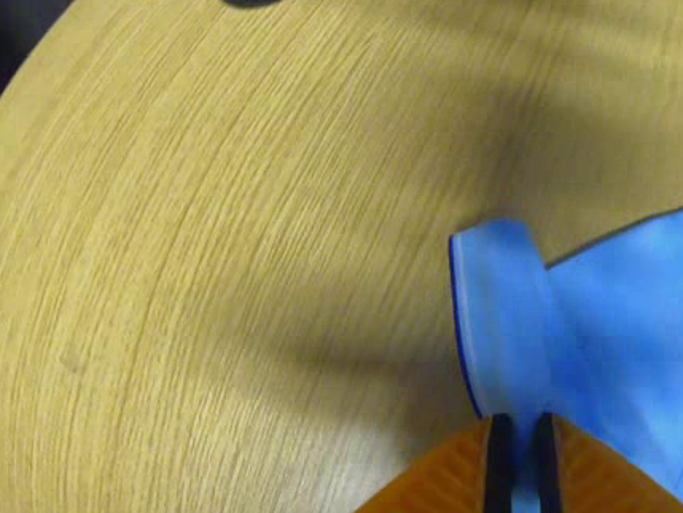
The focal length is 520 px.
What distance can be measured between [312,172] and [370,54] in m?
0.066

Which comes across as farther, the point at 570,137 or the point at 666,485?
the point at 570,137

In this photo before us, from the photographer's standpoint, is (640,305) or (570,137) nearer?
(640,305)

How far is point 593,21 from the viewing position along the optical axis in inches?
7.46

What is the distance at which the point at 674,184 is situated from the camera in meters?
0.164

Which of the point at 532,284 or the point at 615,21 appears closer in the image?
the point at 532,284

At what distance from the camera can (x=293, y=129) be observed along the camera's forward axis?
0.205 metres

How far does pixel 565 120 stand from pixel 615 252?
6.5 centimetres

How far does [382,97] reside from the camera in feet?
0.657

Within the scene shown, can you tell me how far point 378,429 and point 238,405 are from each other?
5.3cm

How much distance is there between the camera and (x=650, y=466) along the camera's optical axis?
14.1cm

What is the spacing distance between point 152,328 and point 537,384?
0.148 m

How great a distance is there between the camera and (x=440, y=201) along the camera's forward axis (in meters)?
0.184

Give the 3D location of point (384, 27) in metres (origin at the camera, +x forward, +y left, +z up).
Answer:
(0.210, -0.013, 0.116)

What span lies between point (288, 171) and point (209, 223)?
40 millimetres

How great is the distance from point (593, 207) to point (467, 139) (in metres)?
0.057

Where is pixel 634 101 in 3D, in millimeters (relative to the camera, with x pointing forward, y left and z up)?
(176, -117, 75)

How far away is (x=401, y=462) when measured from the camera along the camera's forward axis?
0.541 ft

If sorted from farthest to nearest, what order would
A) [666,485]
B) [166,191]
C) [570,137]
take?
[166,191], [570,137], [666,485]

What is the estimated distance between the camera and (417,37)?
20.5 cm

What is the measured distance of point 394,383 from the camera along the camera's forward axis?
0.563 ft

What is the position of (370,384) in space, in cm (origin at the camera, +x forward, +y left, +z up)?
(17.3, -0.8, -5.0)

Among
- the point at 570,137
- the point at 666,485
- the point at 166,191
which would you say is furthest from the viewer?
the point at 166,191
